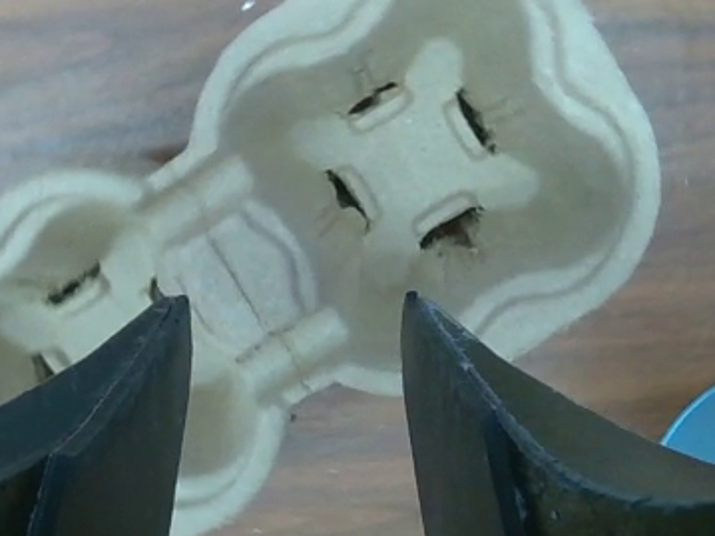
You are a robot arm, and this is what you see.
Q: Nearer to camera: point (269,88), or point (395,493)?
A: point (269,88)
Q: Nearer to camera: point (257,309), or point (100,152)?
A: point (257,309)
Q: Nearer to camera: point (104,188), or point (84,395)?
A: point (84,395)
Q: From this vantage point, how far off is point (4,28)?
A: 10.0 in
